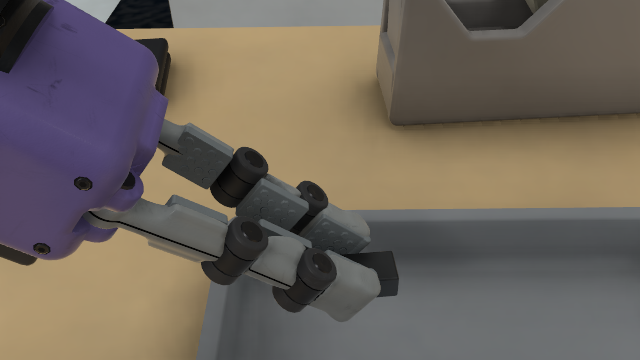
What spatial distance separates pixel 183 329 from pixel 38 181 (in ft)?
0.490

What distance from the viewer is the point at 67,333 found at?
0.270 metres

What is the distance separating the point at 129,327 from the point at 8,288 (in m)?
0.070

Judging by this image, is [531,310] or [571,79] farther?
[571,79]

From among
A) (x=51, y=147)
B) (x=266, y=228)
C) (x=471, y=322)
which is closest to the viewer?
(x=51, y=147)

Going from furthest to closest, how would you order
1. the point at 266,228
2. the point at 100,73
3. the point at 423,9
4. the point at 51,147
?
the point at 423,9 → the point at 266,228 → the point at 100,73 → the point at 51,147

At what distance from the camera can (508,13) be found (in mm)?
411

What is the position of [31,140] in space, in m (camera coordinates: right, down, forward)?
(-0.065, -0.009, 0.132)

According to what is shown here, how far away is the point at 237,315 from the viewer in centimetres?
26.0

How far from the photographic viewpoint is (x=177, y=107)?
1.375 ft

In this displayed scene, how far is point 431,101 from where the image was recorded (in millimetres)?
383

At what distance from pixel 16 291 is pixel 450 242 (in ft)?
0.704

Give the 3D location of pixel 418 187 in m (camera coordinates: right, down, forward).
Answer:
(0.058, 0.004, 0.346)

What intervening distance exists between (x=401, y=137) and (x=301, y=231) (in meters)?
0.189

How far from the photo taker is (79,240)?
6.09 inches

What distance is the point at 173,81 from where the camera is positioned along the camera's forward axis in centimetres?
44.8

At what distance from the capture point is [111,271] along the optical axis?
0.299 meters

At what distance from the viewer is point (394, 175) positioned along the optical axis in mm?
355

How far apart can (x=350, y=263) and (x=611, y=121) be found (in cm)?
28.3

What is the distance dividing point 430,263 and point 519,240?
44mm

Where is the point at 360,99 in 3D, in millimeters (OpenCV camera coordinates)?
(29, -58, 423)

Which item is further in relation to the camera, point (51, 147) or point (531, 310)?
point (531, 310)

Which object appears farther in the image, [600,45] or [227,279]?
[600,45]
